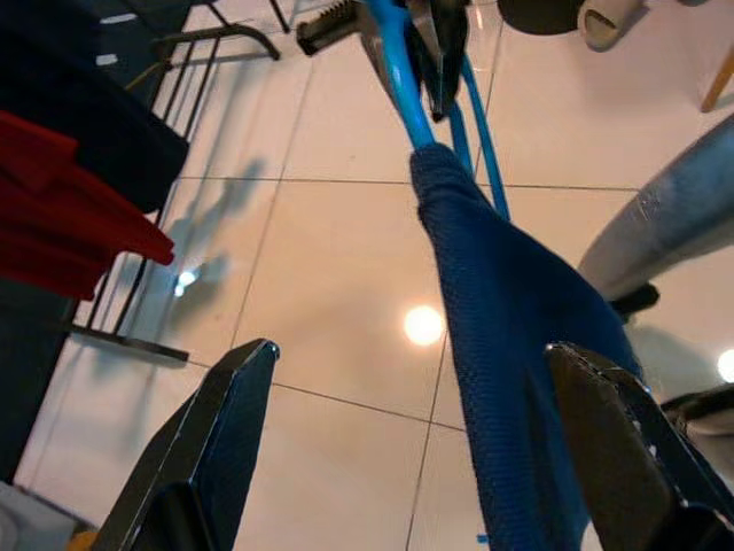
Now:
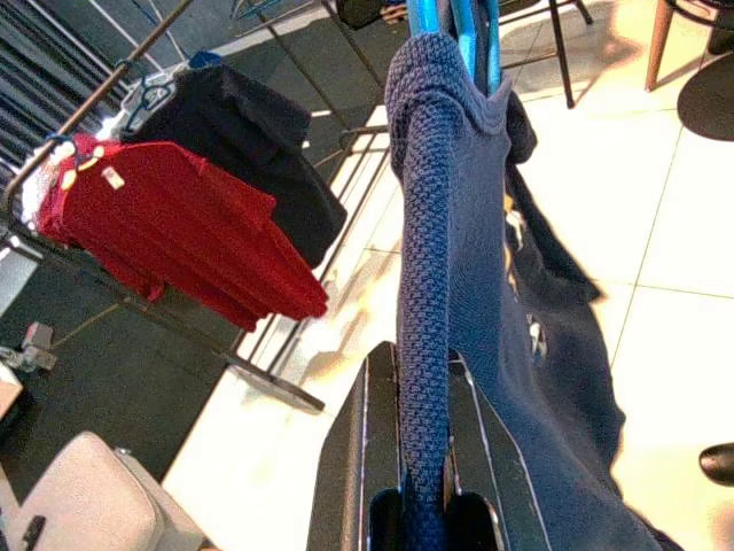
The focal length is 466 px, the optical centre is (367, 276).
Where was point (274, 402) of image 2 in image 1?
[131, 363]
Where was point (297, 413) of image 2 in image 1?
[159, 370]
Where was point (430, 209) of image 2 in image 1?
moved
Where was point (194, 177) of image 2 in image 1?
out of view
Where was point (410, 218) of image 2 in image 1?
moved
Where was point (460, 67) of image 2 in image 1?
moved
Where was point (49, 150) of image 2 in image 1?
out of view
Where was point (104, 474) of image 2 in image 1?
out of view
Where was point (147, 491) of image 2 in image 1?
out of view
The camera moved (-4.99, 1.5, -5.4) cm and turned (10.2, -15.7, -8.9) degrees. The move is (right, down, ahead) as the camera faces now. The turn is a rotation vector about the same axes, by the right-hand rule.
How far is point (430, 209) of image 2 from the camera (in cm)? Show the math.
Same point in image 1: it moved, so can't triangulate
Estimated depth ≈ 7.8 cm
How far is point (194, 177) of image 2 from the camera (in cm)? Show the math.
Same point in image 1: out of view, so can't triangulate
Estimated depth ≈ 99.7 cm
